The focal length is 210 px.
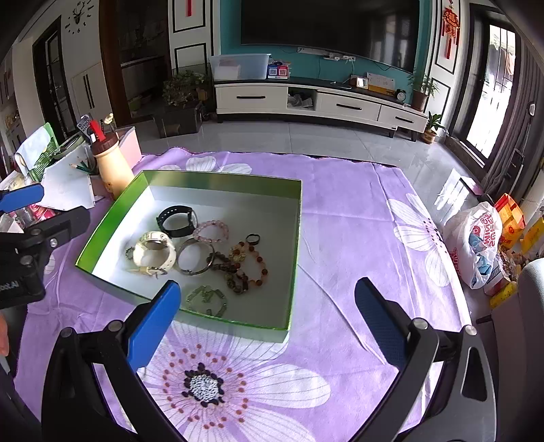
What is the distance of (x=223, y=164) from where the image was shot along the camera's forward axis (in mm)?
451

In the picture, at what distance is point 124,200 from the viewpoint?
279 mm

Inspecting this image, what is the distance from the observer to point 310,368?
0.188 metres

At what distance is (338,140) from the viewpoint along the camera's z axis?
60.66 inches

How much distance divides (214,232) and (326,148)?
53.06 inches

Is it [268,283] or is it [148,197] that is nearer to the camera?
[268,283]

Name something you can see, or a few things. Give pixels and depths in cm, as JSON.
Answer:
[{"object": "tablecloth", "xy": [356, 238], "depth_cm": 31.5}]

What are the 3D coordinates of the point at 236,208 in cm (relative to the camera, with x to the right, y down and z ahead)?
(-5.5, -2.1, 34.6)

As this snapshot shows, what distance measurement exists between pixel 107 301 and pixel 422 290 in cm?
47.4

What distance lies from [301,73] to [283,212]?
186.0 cm

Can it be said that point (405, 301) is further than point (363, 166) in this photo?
No

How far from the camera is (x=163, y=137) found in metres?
1.571

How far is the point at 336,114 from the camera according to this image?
1.587 meters

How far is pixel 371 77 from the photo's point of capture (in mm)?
1487

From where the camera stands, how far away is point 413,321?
0.061 m

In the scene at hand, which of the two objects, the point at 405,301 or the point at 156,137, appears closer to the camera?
the point at 405,301

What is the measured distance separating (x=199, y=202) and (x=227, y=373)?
0.272 metres

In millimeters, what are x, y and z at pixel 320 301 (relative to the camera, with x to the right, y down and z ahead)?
(66, 102, 247)
